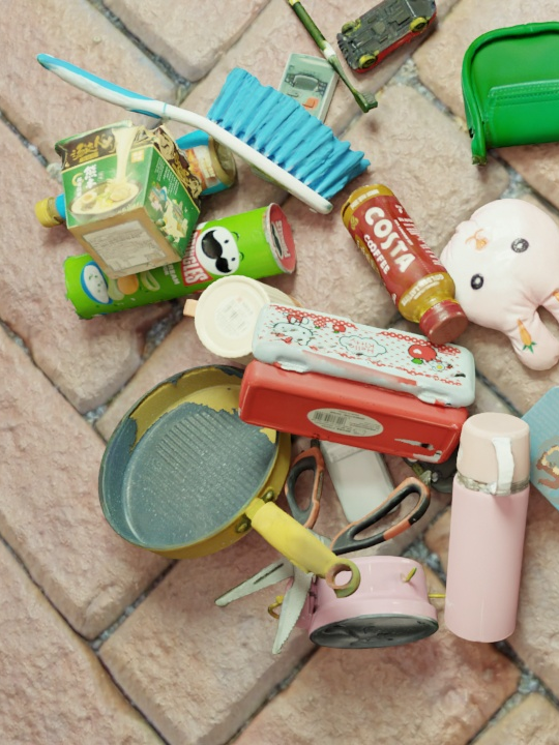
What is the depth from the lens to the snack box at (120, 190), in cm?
90.5
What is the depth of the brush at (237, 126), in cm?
91.5
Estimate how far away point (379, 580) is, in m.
0.84
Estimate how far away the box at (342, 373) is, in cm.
85.3
